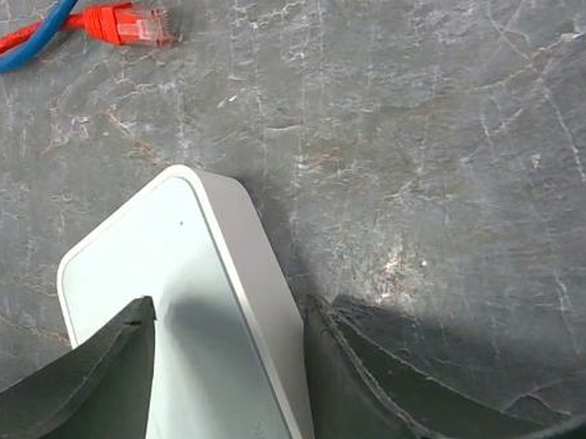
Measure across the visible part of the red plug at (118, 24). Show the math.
Actual size ≈ 1.4 cm
Endpoints: (118, 3), (118, 45)
Size in pixels = 45 − 3 = 42 px
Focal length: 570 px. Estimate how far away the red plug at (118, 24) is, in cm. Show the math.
Depth = focal length × actual size / size in pixels = 570 × 1.4 / 42 = 19.0 cm
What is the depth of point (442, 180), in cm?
13.6
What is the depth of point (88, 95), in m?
0.222
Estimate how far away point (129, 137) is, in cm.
20.5
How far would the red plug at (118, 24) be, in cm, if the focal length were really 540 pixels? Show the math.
Depth = focal length × actual size / size in pixels = 540 × 1.4 / 42 = 18.0 cm
